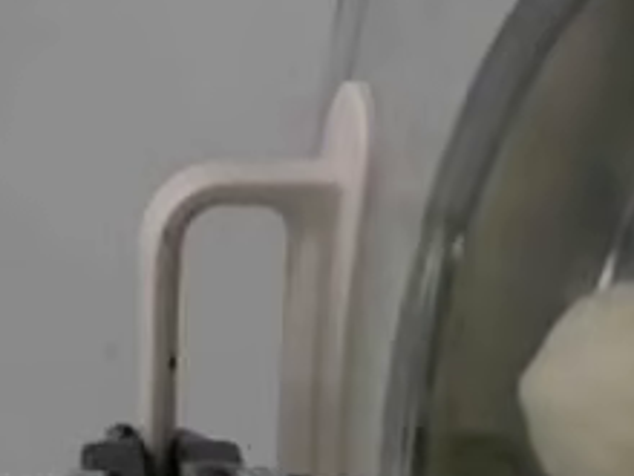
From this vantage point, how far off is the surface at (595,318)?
317 millimetres
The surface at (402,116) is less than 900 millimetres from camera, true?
yes
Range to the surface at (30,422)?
526 millimetres
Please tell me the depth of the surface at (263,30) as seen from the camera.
510 millimetres
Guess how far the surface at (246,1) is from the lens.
505 millimetres
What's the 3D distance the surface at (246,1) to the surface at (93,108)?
99 millimetres
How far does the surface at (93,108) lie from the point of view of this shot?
498 millimetres
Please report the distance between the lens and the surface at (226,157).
520 millimetres
